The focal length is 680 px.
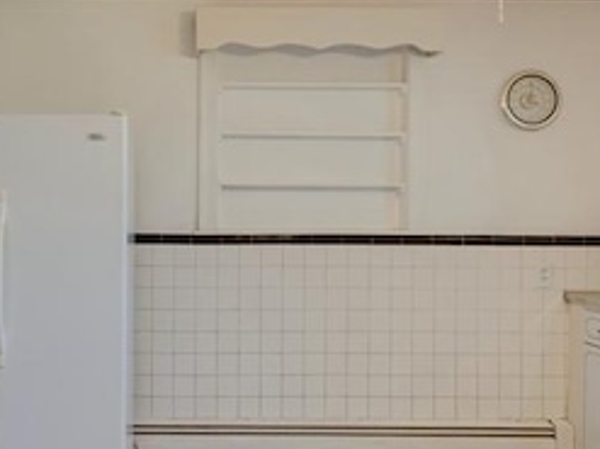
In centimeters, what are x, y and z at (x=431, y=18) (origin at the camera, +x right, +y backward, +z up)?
(61, -348, 102)

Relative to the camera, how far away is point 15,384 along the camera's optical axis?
2.54 meters

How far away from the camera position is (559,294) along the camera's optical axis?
149 inches

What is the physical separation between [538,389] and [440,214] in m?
1.01

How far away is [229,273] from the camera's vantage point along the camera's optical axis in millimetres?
3474

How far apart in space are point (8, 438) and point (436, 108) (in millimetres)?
2565

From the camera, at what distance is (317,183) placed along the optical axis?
3.55 metres

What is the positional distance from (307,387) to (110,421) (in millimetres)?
1203

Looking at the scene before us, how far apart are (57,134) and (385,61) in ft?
5.93

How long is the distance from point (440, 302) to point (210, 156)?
1.39 metres

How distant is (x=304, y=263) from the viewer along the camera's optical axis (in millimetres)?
3545

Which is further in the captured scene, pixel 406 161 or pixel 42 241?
pixel 406 161

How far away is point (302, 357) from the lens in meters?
3.55

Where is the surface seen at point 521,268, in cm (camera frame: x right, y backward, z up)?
(108, -374, -22)

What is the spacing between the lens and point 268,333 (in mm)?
3511

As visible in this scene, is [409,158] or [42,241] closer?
[42,241]

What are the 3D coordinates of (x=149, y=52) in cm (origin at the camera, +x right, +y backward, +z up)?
(-77, -337, 88)

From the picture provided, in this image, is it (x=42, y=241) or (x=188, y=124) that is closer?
(x=42, y=241)

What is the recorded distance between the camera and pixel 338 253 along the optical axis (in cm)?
358

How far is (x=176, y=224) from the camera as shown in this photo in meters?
3.42

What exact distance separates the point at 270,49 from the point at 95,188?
134 centimetres
